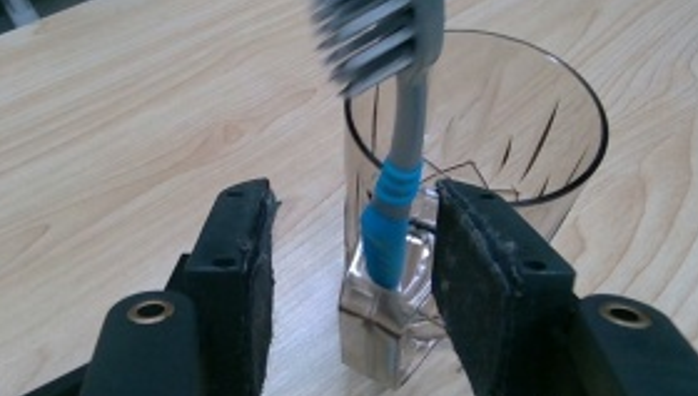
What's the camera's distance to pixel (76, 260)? Roughly 23.9 cm.
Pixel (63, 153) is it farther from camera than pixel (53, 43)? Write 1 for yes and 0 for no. 0
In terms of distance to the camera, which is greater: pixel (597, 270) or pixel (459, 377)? It would be pixel (597, 270).
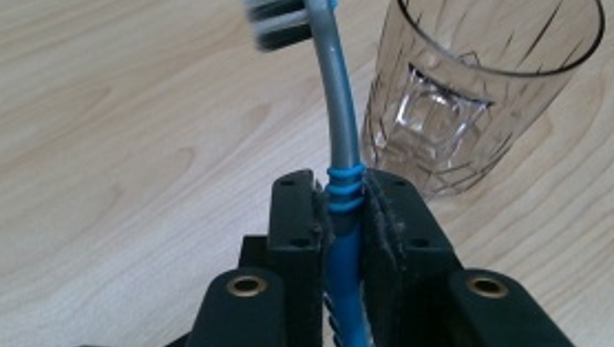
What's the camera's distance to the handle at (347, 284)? Roughly 9.7 cm.
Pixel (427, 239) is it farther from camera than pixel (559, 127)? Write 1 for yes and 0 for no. 0
